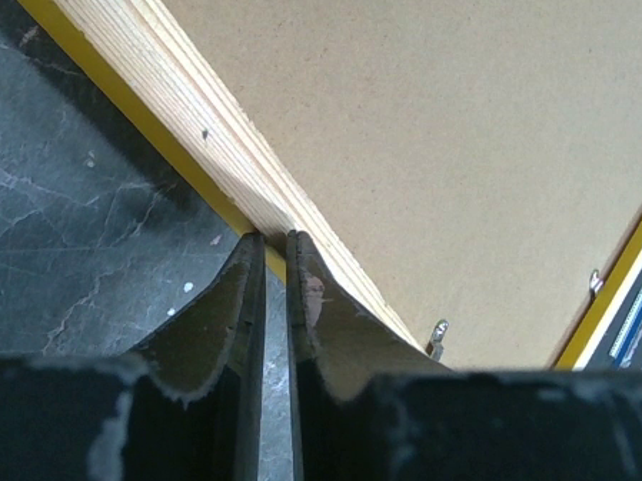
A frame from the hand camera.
Operator: What's the lateral misalignment of the brown backing board at column 466, row 33 relative to the jaws?
Options: 0.060 m left | 0.060 m right
Robot: 0.060 m right
Operator: What depth would a depth sensor at the camera report for the brown backing board at column 466, row 33?
Options: 0.283 m | 0.607 m | 0.414 m | 0.193 m
Robot: 0.193 m
